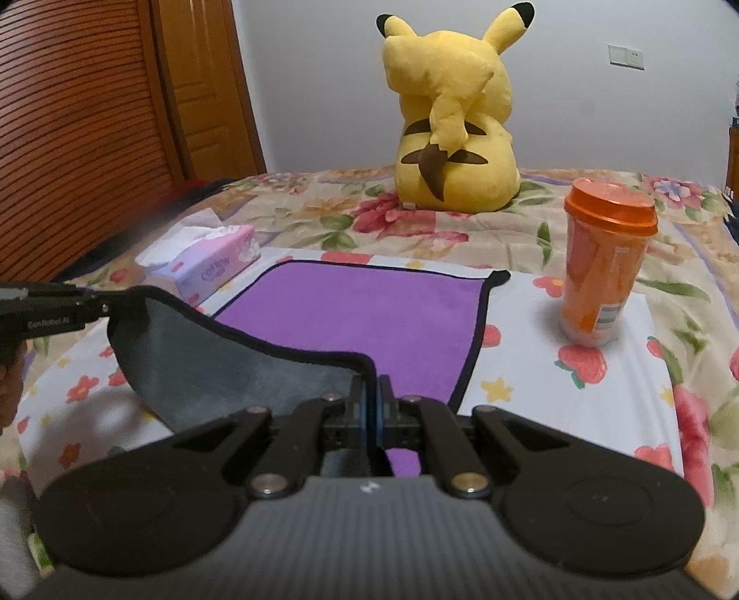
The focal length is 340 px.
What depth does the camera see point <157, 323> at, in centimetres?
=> 22.3 centimetres.
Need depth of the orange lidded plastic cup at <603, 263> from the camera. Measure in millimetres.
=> 214 millimetres.
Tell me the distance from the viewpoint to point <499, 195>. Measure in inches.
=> 22.1 inches.
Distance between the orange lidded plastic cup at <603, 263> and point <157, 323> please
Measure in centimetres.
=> 34.1 centimetres.
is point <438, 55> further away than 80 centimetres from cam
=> No.
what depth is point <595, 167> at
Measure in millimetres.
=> 1206 millimetres.
